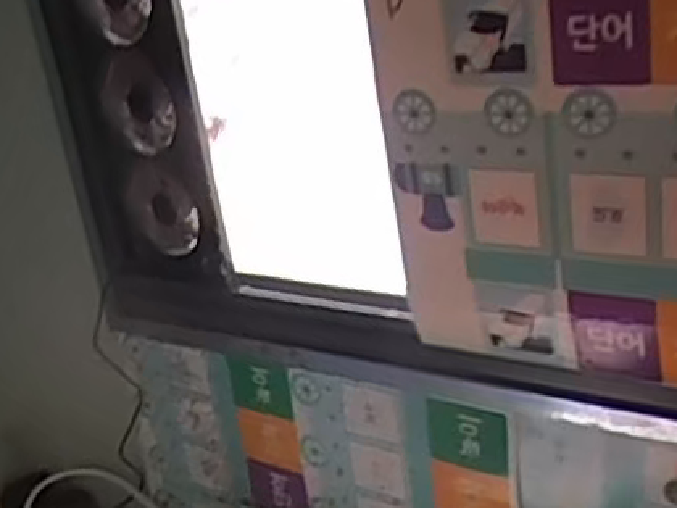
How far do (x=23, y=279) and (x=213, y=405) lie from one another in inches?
11.20

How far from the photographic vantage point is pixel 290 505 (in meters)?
1.06

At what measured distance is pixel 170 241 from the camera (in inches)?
38.88

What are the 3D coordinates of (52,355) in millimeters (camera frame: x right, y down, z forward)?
(-346, 123, 1174)

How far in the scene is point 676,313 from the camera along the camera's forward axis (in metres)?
0.71

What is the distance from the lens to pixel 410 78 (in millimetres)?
700

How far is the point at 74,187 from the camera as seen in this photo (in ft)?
3.39

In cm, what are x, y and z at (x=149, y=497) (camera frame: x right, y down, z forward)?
(-22.8, 29.3, 116.7)

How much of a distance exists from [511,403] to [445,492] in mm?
143

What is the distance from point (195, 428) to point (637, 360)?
1.714 ft

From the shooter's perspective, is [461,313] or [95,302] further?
[95,302]

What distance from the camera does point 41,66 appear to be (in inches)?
39.07

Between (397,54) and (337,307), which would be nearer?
(397,54)

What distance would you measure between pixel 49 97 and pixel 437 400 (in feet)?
1.65

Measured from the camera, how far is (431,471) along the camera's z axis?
93.1cm

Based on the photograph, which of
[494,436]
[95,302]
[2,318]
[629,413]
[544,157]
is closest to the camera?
[544,157]

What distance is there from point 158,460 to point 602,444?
54.2cm

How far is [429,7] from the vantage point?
0.68 meters

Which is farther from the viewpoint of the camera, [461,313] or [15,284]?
[15,284]

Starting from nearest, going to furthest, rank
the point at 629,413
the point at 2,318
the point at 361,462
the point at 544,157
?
the point at 544,157 → the point at 629,413 → the point at 361,462 → the point at 2,318

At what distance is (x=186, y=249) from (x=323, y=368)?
186mm

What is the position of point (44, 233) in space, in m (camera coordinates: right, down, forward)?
(-0.331, -0.024, 1.089)

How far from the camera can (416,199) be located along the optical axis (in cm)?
76.1
